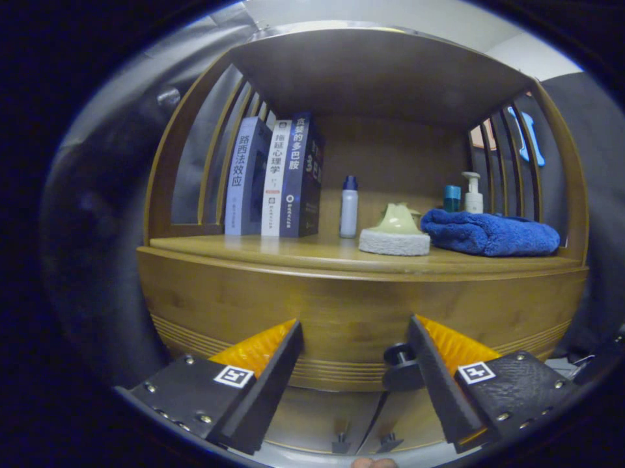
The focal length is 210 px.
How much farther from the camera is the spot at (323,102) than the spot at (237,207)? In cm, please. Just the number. 8.7
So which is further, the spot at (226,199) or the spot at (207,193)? spot at (226,199)
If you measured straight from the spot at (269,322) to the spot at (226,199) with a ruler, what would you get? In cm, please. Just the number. 27.1
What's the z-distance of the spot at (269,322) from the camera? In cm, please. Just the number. 14.8
